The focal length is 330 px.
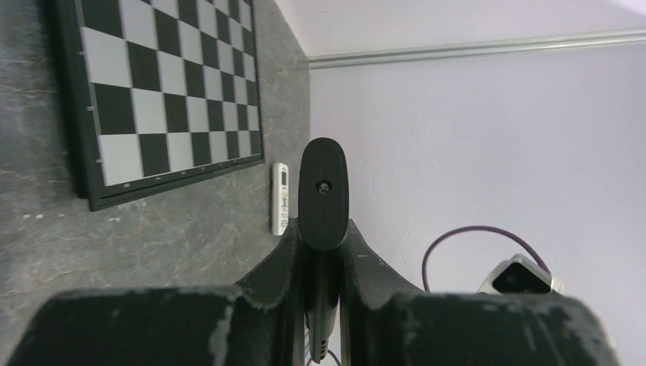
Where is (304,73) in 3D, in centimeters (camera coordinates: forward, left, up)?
(85.3, 6.2, 28.7)

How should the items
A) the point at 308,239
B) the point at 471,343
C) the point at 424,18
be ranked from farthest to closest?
the point at 424,18 > the point at 308,239 > the point at 471,343

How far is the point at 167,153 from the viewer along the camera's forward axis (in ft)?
0.962

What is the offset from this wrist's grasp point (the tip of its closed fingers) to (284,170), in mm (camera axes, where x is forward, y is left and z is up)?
(472, 80, 44)

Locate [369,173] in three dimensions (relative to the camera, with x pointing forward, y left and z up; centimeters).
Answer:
(90.9, -11.3, 2.9)

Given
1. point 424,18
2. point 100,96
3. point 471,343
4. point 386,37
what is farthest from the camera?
point 386,37

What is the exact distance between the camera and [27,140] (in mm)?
199

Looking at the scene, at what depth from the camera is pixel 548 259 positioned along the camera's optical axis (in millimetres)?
808

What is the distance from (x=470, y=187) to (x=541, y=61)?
0.369 metres

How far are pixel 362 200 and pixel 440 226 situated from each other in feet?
0.713

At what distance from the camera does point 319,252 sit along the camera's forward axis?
94mm

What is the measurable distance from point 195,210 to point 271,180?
0.245 metres

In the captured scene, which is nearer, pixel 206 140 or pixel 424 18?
pixel 206 140

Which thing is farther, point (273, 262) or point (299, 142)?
point (299, 142)

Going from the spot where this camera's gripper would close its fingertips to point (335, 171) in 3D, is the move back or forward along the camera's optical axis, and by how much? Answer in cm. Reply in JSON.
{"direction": "back", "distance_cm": 4.9}

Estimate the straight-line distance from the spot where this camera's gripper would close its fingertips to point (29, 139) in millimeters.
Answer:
195

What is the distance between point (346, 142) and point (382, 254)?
1.060 feet

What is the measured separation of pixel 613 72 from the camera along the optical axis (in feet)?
2.633

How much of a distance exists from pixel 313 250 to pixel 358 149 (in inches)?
32.95

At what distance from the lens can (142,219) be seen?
0.954 feet

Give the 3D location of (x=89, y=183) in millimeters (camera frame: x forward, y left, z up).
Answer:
(217, 159, 0)

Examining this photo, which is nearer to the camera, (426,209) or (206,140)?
(206,140)

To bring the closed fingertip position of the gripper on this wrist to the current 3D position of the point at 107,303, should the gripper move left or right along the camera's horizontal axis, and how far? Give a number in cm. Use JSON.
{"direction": "left", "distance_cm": 2.1}

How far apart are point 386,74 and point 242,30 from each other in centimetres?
55.4

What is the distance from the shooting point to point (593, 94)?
2.653ft

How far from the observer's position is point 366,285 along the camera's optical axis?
0.076 metres

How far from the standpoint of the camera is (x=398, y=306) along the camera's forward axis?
0.122ft
